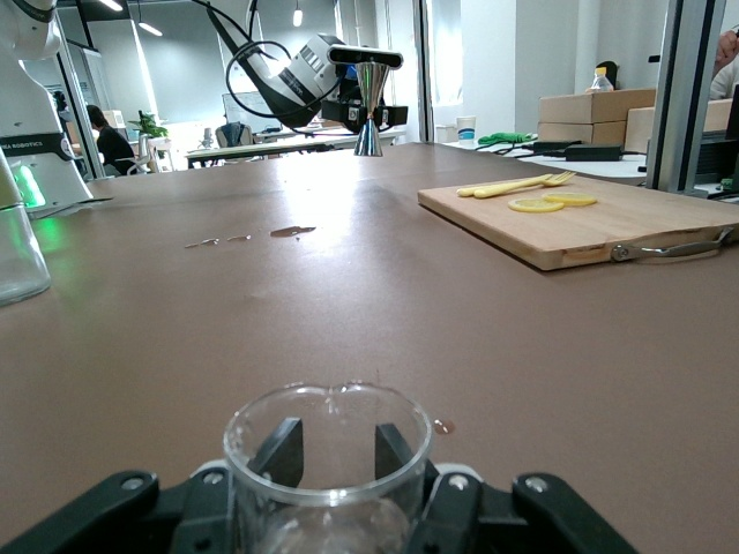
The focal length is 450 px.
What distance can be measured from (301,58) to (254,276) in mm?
482

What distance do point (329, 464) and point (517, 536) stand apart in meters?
0.055

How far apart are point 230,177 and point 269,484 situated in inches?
47.27

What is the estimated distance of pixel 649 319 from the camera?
270mm

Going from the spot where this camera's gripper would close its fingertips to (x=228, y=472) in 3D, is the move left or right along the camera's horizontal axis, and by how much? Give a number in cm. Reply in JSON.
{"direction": "left", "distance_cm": 2.8}

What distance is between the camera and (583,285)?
1.071 ft

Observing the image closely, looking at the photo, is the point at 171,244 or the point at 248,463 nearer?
the point at 248,463

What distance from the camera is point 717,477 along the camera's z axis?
0.158 metres

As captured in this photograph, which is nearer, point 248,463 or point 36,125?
point 248,463

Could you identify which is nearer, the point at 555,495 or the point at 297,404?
the point at 555,495

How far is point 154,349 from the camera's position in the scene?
292 millimetres

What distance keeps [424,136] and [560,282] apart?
1.419 metres

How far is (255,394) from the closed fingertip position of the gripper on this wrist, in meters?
0.085

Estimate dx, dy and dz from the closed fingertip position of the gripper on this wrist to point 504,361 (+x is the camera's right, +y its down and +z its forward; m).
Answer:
(0.082, -0.015, 0.078)

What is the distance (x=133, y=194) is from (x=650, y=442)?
1122 millimetres

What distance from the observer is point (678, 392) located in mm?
204

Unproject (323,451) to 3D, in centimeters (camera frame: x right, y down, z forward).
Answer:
(-1.4, 5.1, 13.2)

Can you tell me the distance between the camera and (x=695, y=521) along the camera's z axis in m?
0.143

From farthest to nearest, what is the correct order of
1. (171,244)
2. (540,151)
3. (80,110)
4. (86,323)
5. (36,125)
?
(80,110) → (540,151) → (36,125) → (171,244) → (86,323)

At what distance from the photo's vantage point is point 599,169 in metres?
0.834

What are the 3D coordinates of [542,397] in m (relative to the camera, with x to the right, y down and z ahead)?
(0.080, 0.056, 0.210)

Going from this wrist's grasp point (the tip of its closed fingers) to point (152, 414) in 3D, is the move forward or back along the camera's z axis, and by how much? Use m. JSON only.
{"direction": "forward", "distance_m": 0.060}

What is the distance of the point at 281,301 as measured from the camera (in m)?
0.350

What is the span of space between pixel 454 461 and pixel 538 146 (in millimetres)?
1092

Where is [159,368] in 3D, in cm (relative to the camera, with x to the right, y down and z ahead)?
(-12.8, 5.4, 26.7)

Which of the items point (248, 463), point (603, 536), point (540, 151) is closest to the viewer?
point (603, 536)

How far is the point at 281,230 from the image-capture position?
0.574 metres
